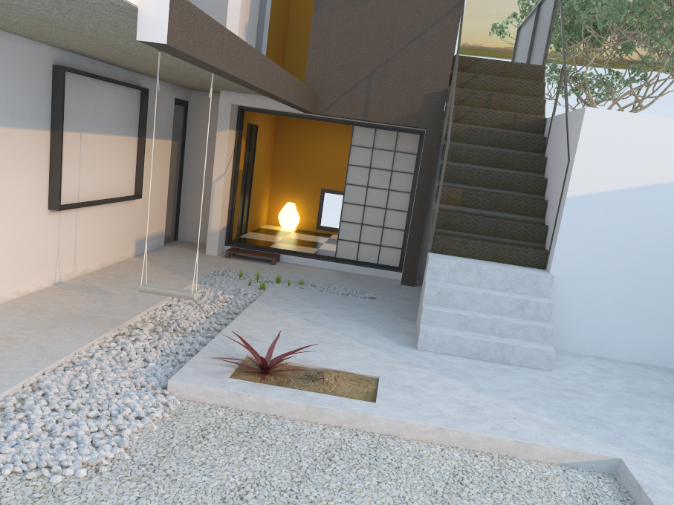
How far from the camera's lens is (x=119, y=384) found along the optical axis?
4222mm

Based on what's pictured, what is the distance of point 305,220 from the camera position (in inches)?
476

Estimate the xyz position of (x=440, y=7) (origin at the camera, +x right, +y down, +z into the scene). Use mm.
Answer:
(1216, -2873, 8032)

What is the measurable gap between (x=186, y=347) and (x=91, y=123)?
2871mm

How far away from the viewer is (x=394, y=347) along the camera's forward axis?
18.5ft

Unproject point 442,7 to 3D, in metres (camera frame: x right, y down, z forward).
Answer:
(1.24, -2.87, 8.03)

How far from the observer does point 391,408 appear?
423 centimetres

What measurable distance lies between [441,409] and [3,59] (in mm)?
4258

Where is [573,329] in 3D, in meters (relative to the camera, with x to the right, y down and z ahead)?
(2.26, 0.74, 6.26)

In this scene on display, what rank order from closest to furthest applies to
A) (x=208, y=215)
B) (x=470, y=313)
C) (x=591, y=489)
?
1. (x=591, y=489)
2. (x=470, y=313)
3. (x=208, y=215)

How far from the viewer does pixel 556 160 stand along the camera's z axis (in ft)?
22.3

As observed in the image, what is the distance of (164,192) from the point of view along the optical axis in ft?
29.7

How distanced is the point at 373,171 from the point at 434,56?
1754mm

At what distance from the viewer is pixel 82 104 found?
21.3 ft

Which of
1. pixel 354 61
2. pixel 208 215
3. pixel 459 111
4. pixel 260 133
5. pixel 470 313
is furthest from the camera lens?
pixel 260 133

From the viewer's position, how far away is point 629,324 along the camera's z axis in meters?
6.19

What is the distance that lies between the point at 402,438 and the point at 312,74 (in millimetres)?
5447

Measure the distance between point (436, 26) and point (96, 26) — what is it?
489 cm

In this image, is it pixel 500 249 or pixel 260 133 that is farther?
pixel 260 133

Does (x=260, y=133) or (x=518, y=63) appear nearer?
(x=518, y=63)

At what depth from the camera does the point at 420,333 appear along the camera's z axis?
5.64m

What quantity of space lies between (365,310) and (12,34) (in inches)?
158
